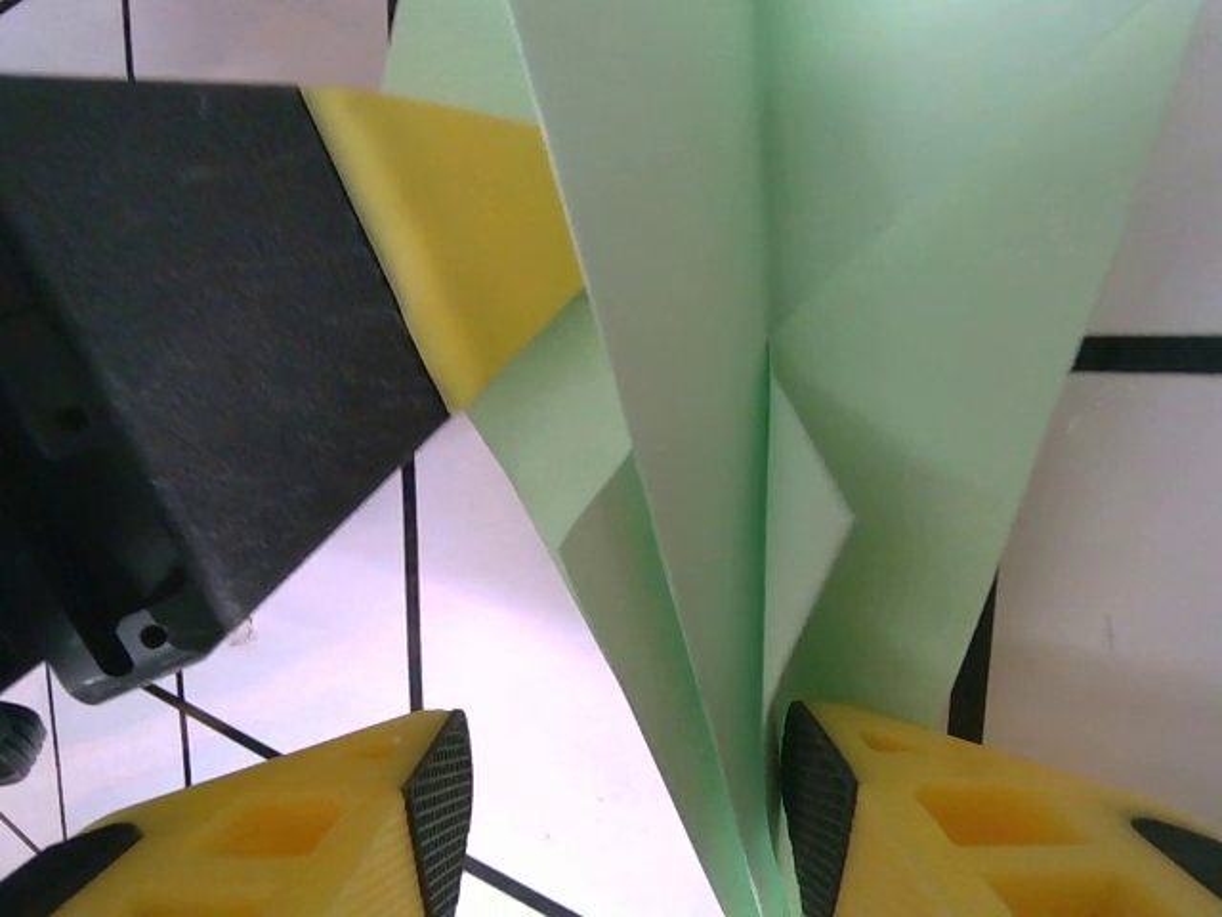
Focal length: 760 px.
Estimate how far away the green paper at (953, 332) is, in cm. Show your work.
Real size ~ 2.7 cm
Endpoints: (826, 284), (1063, 374)
Size in pixels = sqrt((1063 - 826)**2 + (374 - 284)**2) = 254 px
Distance = focal length * real size / size in pixels = 760 * 2.7 / 254 = 8.1 cm
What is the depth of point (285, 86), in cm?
7.3
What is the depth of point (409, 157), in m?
0.08
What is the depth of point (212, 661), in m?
0.20
